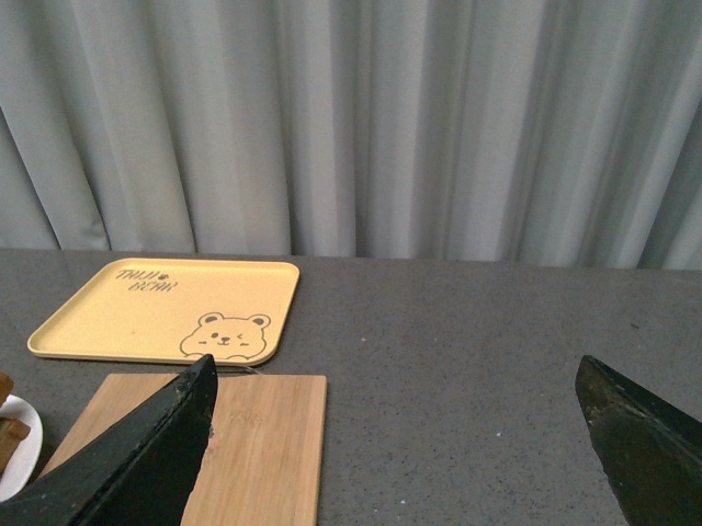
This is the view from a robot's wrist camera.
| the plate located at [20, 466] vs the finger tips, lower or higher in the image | lower |
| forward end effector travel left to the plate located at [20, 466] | 17 cm |
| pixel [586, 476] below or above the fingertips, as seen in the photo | below |
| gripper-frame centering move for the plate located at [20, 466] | left by 30 cm and down by 27 cm |
